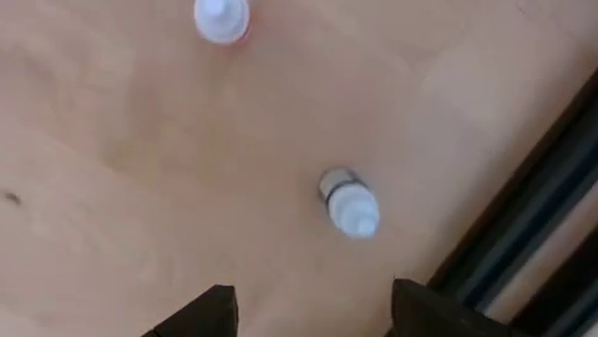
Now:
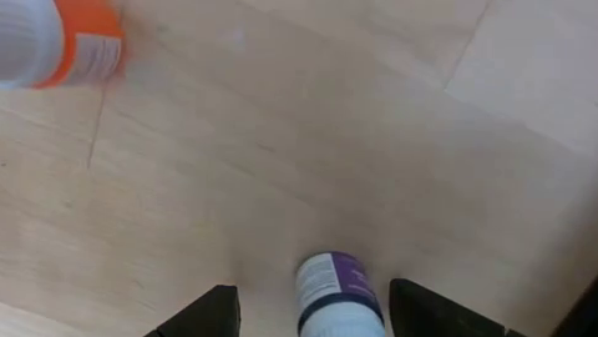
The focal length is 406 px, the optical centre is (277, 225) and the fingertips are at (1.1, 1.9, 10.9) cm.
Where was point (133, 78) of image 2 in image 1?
[252, 48]
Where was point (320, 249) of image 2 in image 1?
[338, 164]
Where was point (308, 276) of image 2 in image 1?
[333, 174]
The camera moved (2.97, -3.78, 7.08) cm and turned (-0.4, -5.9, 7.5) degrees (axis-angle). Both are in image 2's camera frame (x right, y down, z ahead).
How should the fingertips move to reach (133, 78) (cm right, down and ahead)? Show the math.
Same point in image 1: (252, 48)
Lens distortion: small
Corrected for the turn = (252, 48) rotated by (0.4, 5.9, -7.5) degrees = (271, 47)
Disparity in x = 271 - 133 = 138 px
Pixels from centre = 271 - 277 = -6 px
Depth = (focal length * move right - pixels from centre * move ahead) / disparity = (406 * 2.97 - (-6) * 7.08) / 138 = (1205.82 - (-42.48)) / 138 = 1248.3 / 138 = 9.0 cm
Right of the camera = (x - centre x) * depth / focal length = (133 - 277) * 9.0 / 406 = -3.2 cm
Down from the camera = (y - centre y) * depth / focal length = (78 - 225) * 9.0 / 406 = -3.3 cm
Offset = (right, down, depth) - fingertips = (-3.2, -3.3, 9.0) - (1.1, 1.9, 10.9) = (-4.3, -5.2, -1.9) cm
Would closing now pinch that exact spot? no
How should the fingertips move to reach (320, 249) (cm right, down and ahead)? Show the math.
Same point in image 1: (338, 164)
Lens distortion: small
Corrected for the turn = (338, 164) rotated by (0.4, 5.9, -7.5) degrees = (373, 149)
Disparity in y = 149 - 249 = -100 px
Pixels from centre = 149 - 225 = -76 px
Depth = (focal length * move down - pixels from centre * move ahead) / disparity = (406 * (-3.78) - (-76) * 7.08) / (-100) = (-1534.68 - (-538.08)) / (-100) = -996.6 / (-100) = 10.0 cm
Right of the camera = (x - centre x) * depth / focal length = (320 - 277) * 10.0 / 406 = 1.1 cm
Down from the camera = (y - centre y) * depth / focal length = (249 - 225) * 10.0 / 406 = 0.6 cm
Offset = (right, down, depth) - fingertips = (1.1, 0.6, 10.0) - (1.1, 1.9, 10.9) = (0.0, -1.3, -0.9) cm
Would closing now pinch that exact spot? maybe
